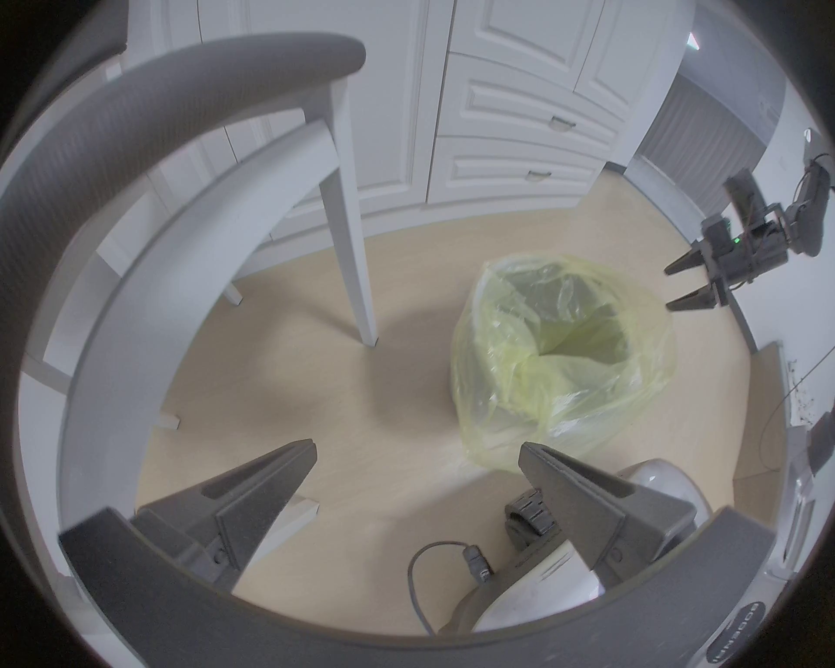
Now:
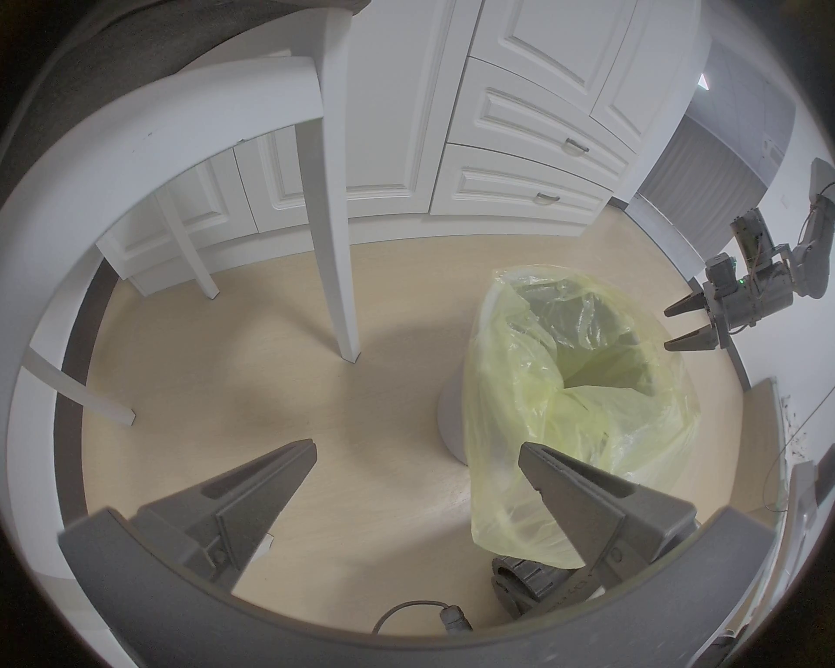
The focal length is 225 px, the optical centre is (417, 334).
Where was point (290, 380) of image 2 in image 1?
[320, 367]
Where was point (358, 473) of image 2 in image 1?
[386, 440]
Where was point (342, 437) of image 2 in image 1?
[371, 411]
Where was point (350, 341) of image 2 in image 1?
[370, 328]
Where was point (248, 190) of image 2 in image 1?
hidden
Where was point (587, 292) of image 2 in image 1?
[566, 274]
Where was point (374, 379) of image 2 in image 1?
[392, 359]
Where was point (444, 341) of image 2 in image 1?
[450, 320]
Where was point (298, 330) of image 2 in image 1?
[320, 323]
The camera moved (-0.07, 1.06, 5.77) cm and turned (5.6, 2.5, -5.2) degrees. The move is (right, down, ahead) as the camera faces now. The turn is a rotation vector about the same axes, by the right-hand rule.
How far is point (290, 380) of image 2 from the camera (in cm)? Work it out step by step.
Match in image 1: (320, 367)
Lens distortion: too large to triangulate
Depth by eye ≈ 35.0 cm
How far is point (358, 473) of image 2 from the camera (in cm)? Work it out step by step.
Match in image 1: (386, 440)
Lens distortion: too large to triangulate
Depth by eye ≈ 29.8 cm
